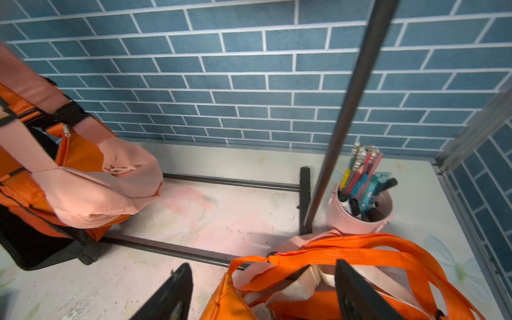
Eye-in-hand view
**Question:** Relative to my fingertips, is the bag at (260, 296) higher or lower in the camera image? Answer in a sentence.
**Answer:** The bag at (260, 296) is lower in the camera image.

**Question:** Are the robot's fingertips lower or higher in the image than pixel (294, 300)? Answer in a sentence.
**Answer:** In the image, the robot's fingertips appear higher than pixel (294, 300).

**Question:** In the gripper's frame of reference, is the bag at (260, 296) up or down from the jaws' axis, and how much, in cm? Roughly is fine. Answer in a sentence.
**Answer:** Move 24 centimetres down.

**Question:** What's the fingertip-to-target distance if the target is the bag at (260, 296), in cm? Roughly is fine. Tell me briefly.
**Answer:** Estimated at 27 centimetres.

